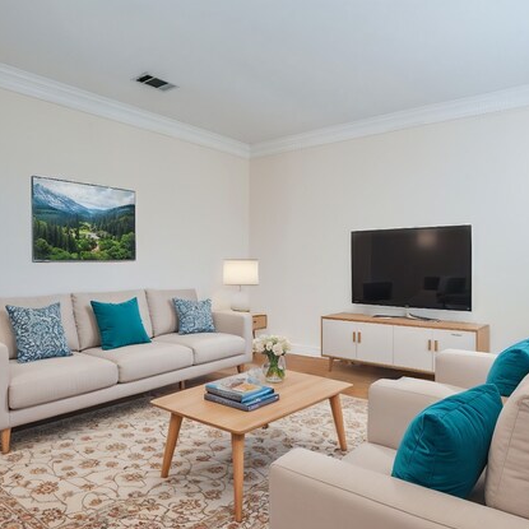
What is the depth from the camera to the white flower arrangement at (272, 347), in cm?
288.7
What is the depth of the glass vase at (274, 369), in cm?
291.6
